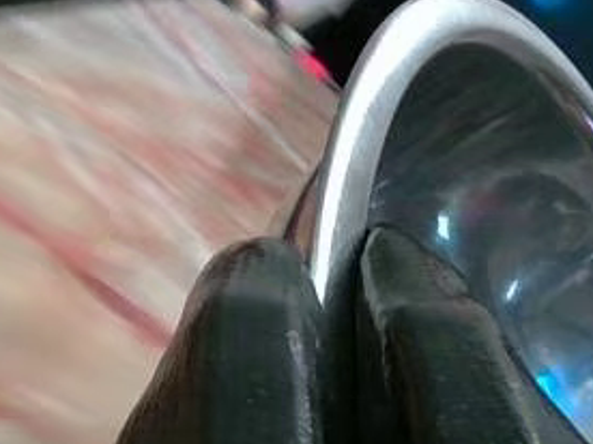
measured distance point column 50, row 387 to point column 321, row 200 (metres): 0.24
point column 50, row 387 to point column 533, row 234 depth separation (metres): 0.11
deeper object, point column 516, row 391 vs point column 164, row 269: point column 164, row 269
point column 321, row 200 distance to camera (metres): 0.10
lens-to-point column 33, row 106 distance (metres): 0.48
